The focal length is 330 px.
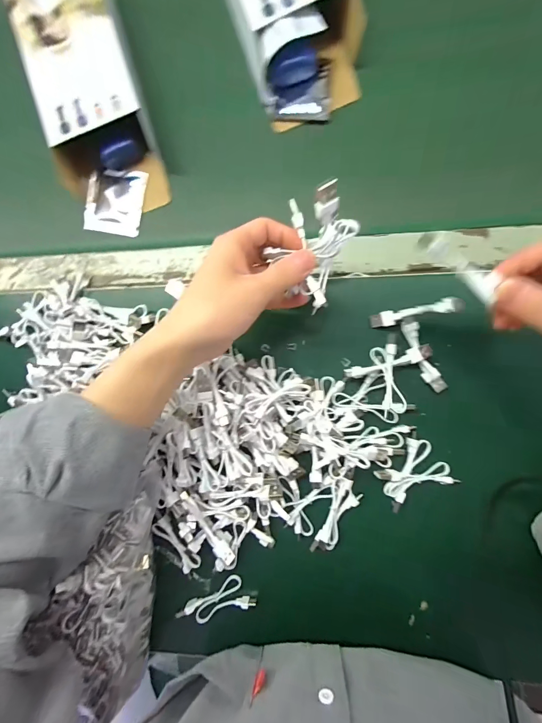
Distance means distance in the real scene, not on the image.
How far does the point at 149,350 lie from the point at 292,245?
0.461ft

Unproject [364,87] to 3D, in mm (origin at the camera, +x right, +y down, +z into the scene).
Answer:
(155, -455, 551)

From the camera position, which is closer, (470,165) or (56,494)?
(56,494)

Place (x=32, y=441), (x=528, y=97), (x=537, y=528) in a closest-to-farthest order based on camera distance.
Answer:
1. (x=32, y=441)
2. (x=537, y=528)
3. (x=528, y=97)

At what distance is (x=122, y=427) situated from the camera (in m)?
0.240

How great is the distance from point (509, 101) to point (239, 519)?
662 millimetres

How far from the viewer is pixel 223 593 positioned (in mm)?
344

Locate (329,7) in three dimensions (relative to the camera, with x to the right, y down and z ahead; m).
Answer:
(0.054, -0.330, 0.310)

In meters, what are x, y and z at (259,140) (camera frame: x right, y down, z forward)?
(-0.020, -0.382, 0.575)

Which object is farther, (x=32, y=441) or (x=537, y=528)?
(x=537, y=528)

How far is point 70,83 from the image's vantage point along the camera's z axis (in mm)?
330

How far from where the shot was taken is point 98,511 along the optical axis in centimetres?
24.2

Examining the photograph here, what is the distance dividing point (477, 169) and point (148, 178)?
0.494 meters

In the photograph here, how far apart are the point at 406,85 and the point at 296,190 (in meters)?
0.228

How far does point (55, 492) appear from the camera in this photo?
217 millimetres

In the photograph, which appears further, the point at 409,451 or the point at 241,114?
the point at 241,114

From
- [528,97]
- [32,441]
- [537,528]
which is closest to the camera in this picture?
[32,441]

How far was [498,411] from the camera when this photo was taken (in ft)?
1.063

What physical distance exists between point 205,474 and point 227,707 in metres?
0.165

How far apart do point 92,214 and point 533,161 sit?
1.947ft

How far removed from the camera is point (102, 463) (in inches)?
9.06

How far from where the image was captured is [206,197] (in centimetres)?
58.9

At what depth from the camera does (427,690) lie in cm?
26.8
